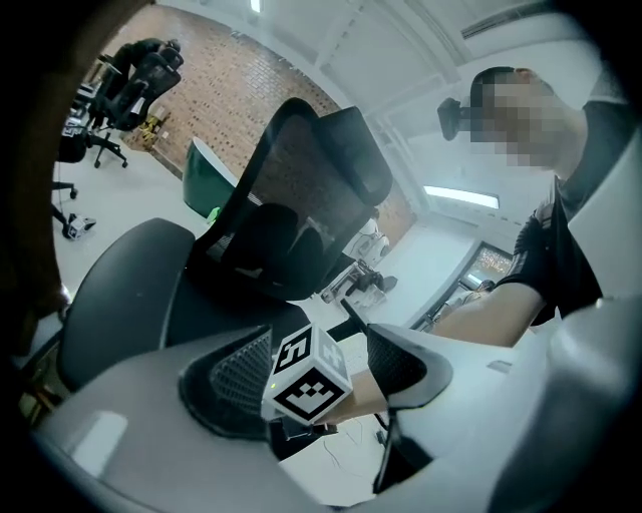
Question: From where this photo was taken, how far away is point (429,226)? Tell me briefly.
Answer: The depth of point (429,226) is 2742 millimetres.

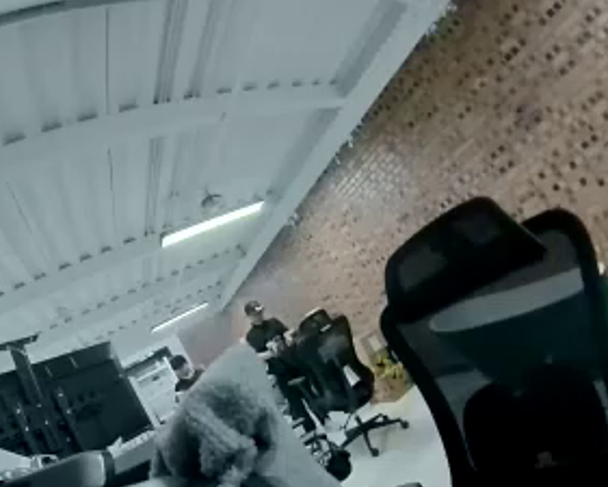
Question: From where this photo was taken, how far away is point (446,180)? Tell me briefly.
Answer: The depth of point (446,180) is 2696 millimetres.

